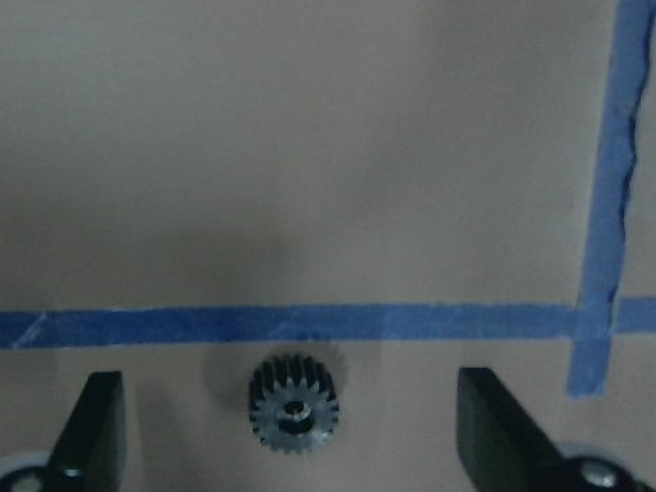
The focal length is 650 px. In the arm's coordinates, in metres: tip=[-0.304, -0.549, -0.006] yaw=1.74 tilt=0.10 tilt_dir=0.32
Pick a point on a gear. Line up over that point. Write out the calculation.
Gear: pixel (294, 404)
Going straight down, the gripper lands at: (287, 391)
Offset right in the image ≈ 0.001 m
Offset up in the image ≈ -0.001 m
Image right, in the arm's axes = (cos(yaw), sin(yaw)) = (cos(1.74), sin(1.74)) = (-0.168, 0.986)
Image up, in the arm's axes = (-sin(yaw), cos(yaw)) = (-0.986, -0.168)
Move = offset right · image right + offset up · image up = 0.001 · (-0.168, 0.986) + (-0.001) · (-0.986, -0.168) = (0.001, 0.001) m
Target = tip + move = (-0.304, -0.549) + (0.001, 0.001) = (-0.303, -0.548) m
Length of the move = √(0.001² + 0.001²) = 0.001 m
Already lined up (within 0.02 m)? 0.001 < 0.02, so yes
